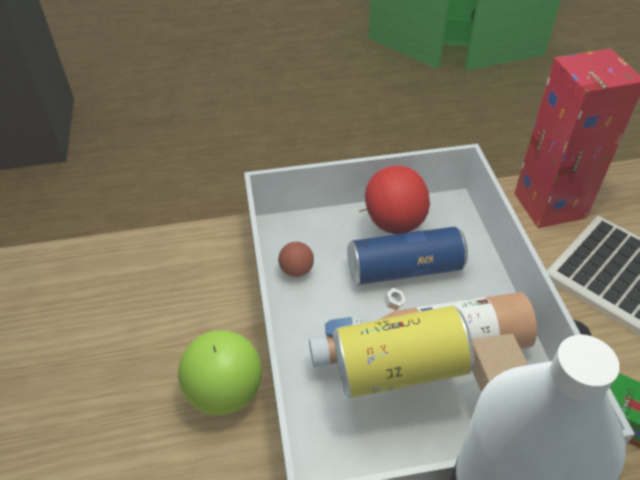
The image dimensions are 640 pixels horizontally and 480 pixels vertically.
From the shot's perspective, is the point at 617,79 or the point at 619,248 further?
the point at 619,248

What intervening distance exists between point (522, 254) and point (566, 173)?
0.120m

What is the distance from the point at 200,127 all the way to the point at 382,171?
145.0 centimetres

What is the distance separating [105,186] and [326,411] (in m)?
1.449

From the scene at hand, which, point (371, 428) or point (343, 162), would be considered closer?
point (371, 428)

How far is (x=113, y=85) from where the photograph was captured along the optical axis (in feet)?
7.376

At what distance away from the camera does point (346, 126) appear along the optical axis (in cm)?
207.5

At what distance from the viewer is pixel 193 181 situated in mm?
1903

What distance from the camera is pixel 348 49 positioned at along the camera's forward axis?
2393 mm

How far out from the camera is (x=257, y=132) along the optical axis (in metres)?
2.059

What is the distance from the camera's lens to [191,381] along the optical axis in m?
0.597

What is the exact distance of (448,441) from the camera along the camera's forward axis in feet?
2.026

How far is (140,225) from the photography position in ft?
5.844

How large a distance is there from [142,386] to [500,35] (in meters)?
1.961

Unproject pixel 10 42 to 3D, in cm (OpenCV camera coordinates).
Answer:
(-81.3, -51.9, 165.9)

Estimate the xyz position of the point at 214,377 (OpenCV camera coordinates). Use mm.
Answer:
(-99, 129, 592)

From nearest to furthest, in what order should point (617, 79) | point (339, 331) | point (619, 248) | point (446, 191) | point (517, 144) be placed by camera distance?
point (339, 331) → point (617, 79) → point (619, 248) → point (446, 191) → point (517, 144)
